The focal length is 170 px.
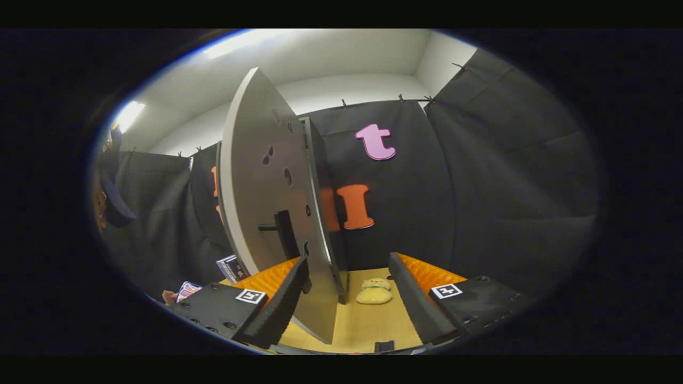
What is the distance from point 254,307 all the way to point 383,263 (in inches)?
33.28

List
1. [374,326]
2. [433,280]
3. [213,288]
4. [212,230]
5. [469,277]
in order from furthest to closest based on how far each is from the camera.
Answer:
[212,230], [469,277], [374,326], [433,280], [213,288]

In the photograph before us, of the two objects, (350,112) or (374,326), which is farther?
(350,112)

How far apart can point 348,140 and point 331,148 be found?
100mm

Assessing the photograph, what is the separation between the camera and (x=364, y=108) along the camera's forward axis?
2.649 feet

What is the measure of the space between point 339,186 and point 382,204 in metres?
0.23

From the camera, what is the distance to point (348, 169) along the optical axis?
820mm

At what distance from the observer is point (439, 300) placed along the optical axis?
0.212 feet

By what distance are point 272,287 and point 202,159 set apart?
1478 mm

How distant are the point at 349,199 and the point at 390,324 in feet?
2.07

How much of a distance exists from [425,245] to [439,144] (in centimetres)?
58.8

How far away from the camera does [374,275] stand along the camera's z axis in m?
0.74

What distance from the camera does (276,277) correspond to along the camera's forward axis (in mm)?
105

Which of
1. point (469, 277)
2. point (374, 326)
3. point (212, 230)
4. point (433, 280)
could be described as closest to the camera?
point (433, 280)

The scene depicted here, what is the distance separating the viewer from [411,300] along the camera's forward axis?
3.34 inches

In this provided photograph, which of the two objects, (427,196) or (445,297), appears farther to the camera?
(427,196)

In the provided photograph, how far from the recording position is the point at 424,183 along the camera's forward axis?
0.76 m

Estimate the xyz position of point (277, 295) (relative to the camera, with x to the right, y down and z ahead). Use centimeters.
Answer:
(-4.0, 6.5, 8.2)

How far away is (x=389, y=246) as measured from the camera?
0.80m

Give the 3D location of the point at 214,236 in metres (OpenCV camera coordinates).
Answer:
(-0.862, 0.277, 0.881)

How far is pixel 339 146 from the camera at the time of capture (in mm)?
823

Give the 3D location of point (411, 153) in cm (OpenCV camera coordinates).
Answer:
(31.2, -25.2, 77.4)

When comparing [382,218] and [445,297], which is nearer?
[445,297]
